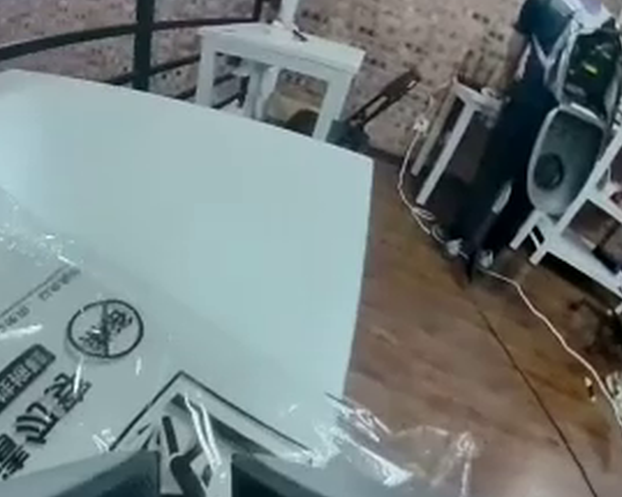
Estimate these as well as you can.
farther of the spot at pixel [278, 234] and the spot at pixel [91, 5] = The spot at pixel [91, 5]
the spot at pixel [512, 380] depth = 1.43 meters
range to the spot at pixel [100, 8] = 2.20 meters
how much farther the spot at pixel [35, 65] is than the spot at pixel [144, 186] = 2.17 meters
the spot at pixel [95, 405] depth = 0.12 meters
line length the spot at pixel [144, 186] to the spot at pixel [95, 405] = 0.19 meters
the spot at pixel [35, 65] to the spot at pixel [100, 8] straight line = 0.94 meters
